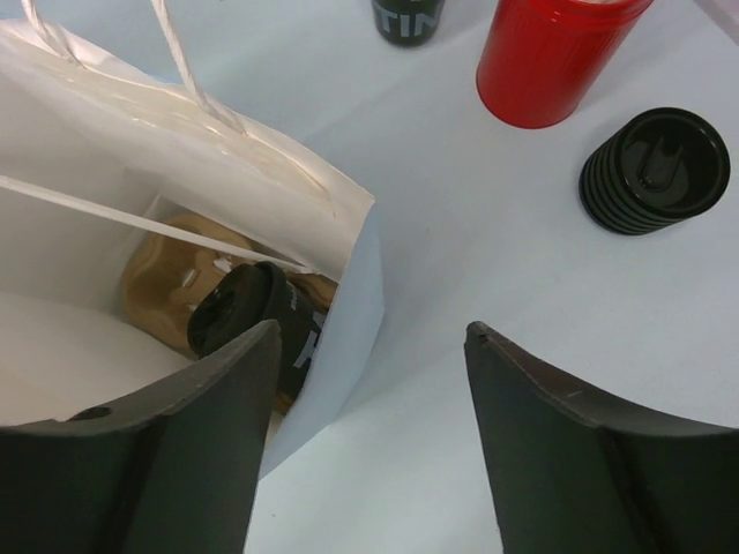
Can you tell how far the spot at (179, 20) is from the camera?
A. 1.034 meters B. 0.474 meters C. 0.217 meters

B

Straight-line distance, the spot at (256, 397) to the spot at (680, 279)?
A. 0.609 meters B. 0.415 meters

B

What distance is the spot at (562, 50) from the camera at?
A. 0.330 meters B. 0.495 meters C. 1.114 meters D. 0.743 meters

A

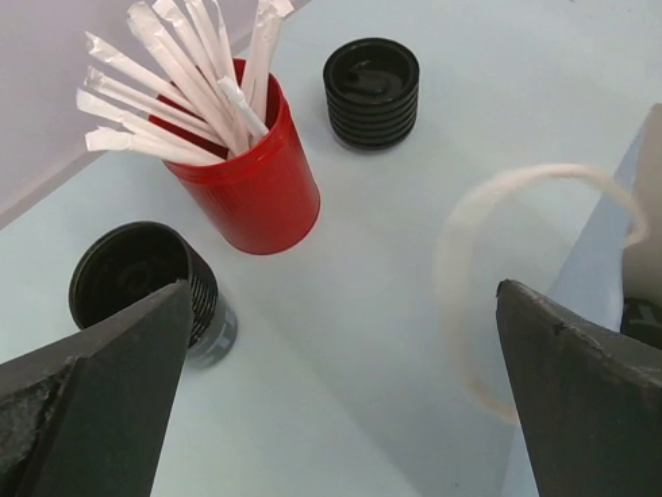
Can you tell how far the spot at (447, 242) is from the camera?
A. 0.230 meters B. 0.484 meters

B

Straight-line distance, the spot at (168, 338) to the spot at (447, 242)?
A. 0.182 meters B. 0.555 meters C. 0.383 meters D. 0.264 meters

C

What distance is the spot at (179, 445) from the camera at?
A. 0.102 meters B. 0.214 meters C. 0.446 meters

C

